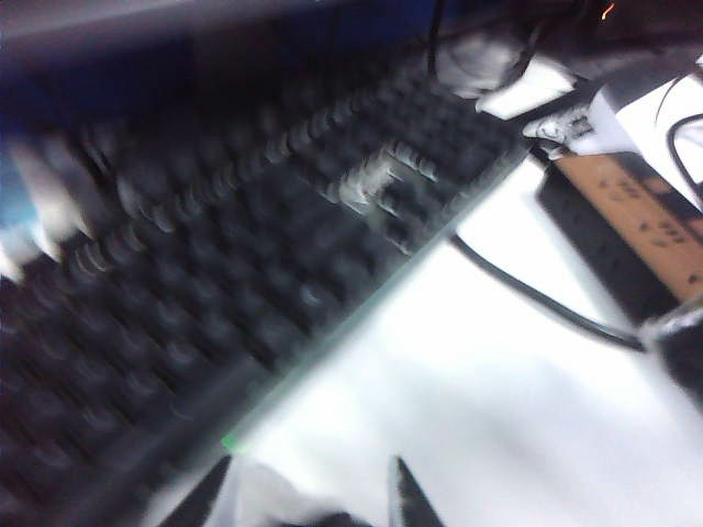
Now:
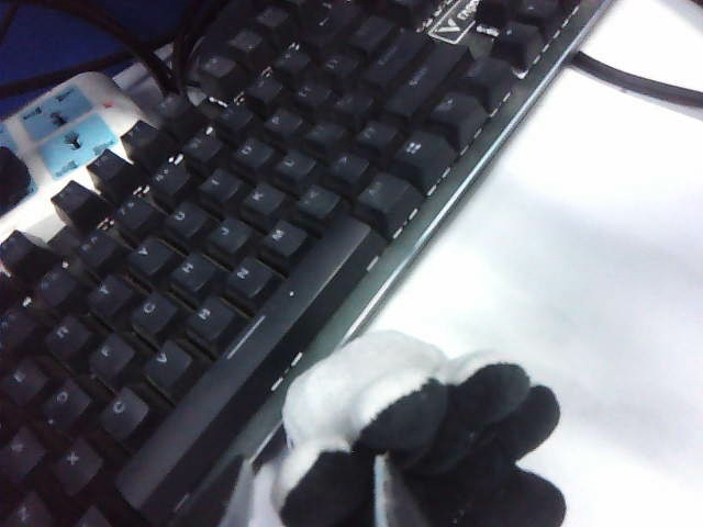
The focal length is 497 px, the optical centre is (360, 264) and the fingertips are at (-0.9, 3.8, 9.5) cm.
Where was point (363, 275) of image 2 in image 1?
[240, 396]
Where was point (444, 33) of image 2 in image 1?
[354, 203]
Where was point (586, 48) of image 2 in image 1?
[460, 232]
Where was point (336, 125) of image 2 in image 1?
[247, 262]
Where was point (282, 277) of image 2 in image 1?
[169, 390]
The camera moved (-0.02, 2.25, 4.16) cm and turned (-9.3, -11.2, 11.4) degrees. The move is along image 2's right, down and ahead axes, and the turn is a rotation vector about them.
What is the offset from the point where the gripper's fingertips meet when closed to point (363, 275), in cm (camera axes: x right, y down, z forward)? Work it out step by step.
In image 1: (240, 396)
Lens distortion: small
With the camera's turn undone = (240, 396) rotated by (9.3, 11.2, -11.4) degrees = (360, 321)
Shift in y = 321 - 275 = 46 px
Pixels from centre = 321 - 264 = 57 px
Depth = (focal length * move down - pixels from centre * move ahead) / shift = (497 * 2.25 - 57 * 4.16) / 46 = (1118.25 - 237.12) / 46 = 881.13 / 46 = 19.2 cm
Right of the camera = (x - centre x) * depth / focal length = (363 - 360) * 19.2 / 497 = 0.1 cm
Down from the camera = (y - centre y) * depth / focal length = (275 - 264) * 19.2 / 497 = 0.4 cm
Offset = (right, down, depth) - fingertips = (0.1, 0.4, 19.2) - (-0.9, 3.8, 9.5) = (1.0, -3.4, 9.7) cm
Between the fingers? no
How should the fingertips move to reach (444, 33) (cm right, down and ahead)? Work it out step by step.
In image 1: (354, 203)
Lens distortion: small
With the camera's turn undone = (354, 203) rotated by (9.3, 11.2, -11.4) degrees = (432, 110)
Shift in y = 110 - 33 = 77 px
Pixels from centre = 110 - 264 = -154 px
Depth = (focal length * move down - pixels from centre * move ahead) / shift = (497 * 2.25 - (-154) * 4.16) / 77 = (1118.25 - (-640.64)) / 77 = 1758.89 / 77 = 22.8 cm
Right of the camera = (x - centre x) * depth / focal length = (444 - 360) * 22.8 / 497 = 3.9 cm
Down from the camera = (y - centre y) * depth / focal length = (33 - 264) * 22.8 / 497 = -10.6 cm
Offset = (right, down, depth) - fingertips = (3.9, -10.6, 22.8) - (-0.9, 3.8, 9.5) = (4.8, -14.4, 13.3) cm
Between the fingers? no
